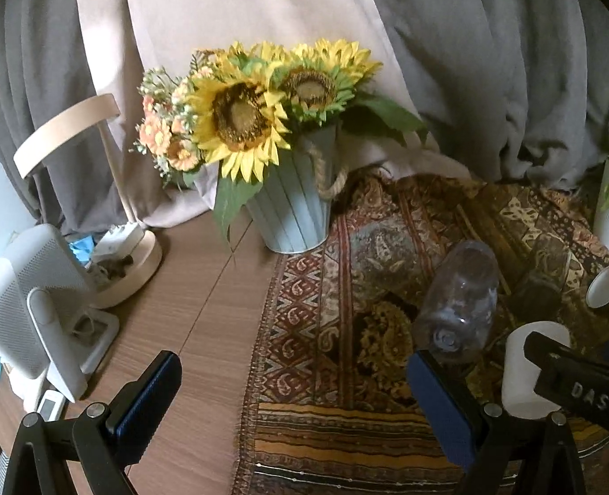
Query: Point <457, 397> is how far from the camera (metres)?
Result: about 0.067 metres
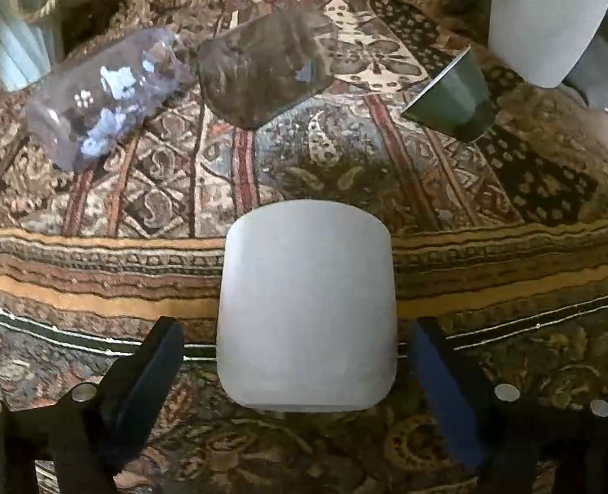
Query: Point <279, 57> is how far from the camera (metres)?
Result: about 0.209 metres
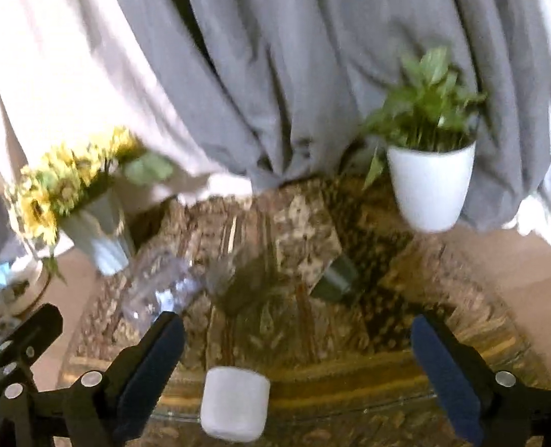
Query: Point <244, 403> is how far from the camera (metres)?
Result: about 0.252 metres
